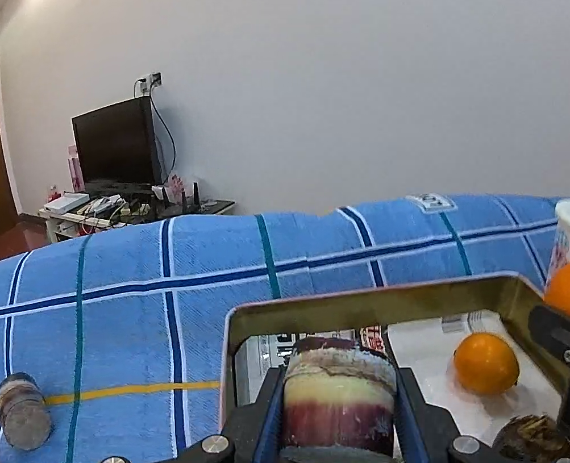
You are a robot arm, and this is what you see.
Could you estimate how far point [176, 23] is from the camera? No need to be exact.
1.4 metres
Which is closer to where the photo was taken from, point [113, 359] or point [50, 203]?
point [113, 359]
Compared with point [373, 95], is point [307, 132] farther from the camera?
yes
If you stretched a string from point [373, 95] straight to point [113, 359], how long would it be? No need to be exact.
1.1 metres
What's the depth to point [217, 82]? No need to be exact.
1.4 metres
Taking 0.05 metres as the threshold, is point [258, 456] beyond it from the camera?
yes
